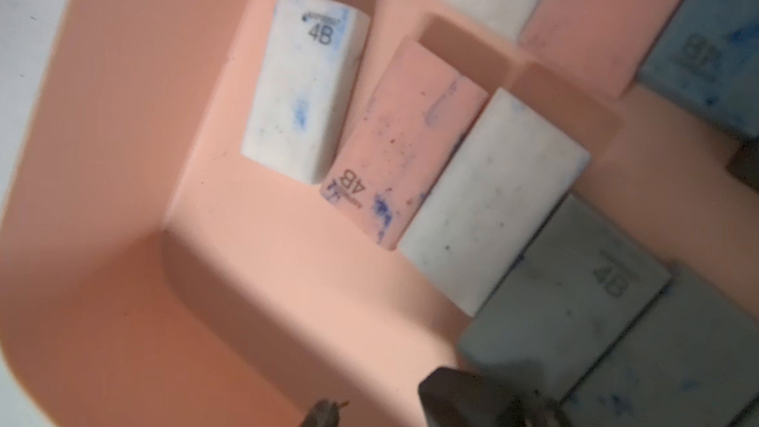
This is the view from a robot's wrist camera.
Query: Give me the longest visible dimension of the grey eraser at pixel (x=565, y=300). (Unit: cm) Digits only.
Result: 4.0
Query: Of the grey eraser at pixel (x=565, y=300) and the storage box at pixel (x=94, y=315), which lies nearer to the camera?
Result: grey eraser
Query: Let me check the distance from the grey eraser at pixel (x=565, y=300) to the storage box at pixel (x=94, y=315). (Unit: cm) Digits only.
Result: 12.8
